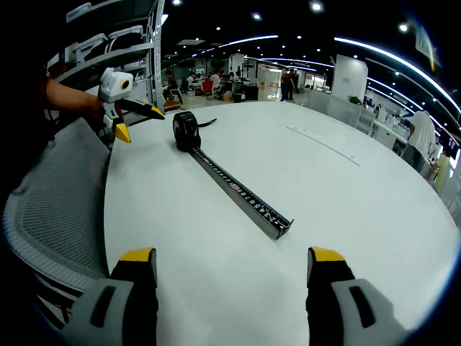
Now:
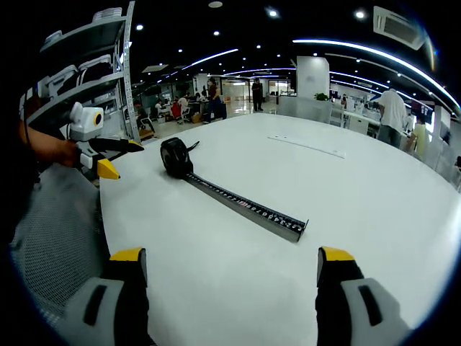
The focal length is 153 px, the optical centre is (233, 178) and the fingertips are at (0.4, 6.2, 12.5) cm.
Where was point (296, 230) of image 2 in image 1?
[278, 227]
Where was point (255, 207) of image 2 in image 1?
[245, 192]
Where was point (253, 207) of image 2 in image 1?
[244, 193]
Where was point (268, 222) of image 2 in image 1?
[254, 211]
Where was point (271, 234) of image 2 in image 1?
[254, 225]
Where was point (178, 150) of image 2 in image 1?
[187, 124]
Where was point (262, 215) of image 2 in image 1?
[249, 202]
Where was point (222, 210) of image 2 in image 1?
[215, 190]
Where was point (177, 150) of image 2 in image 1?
[187, 124]
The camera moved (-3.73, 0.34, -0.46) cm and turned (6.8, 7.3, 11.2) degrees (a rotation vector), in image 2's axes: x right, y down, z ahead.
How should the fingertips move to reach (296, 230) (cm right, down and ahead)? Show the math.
In image 1: (278, 227)
Lens distortion: too large to triangulate
Depth by eye ≈ 18.4 cm
Right of the camera ≈ 8.5 cm
Down from the camera ≈ 7.0 cm
Offset = (right, down, depth) − fingertips = (8.5, 7.0, 18.4) − (0.4, 6.2, 12.5) = (8.1, 0.8, 5.9) cm
Between the fingers? no
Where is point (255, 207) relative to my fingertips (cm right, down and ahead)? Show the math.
In image 1: (245, 192)
Lens distortion: small
Without the rotation = (245, 192) rotated by (-6.8, -7.3, -11.2) degrees = (230, 210)
Shift in x = 230 − 255 = -25 px
Pixels from centre = 230 − 233 = -3 px
Depth = (focal length × move right − pixels from centre × move ahead) ÷ shift = (153 × (-3.73) − (-3) × (-0.46)) ÷ (-25) = (-570.69 − 1.38) ÷ (-25) = -572.07 ÷ (-25) = 22.9 cm
Right of the camera ≈ 3.4 cm
Down from the camera ≈ 4.5 cm
Offset = (right, down, depth) − fingertips = (3.4, 4.5, 22.9) − (0.4, 6.2, 12.5) = (3.0, -1.7, 10.4) cm
Between the fingers? no
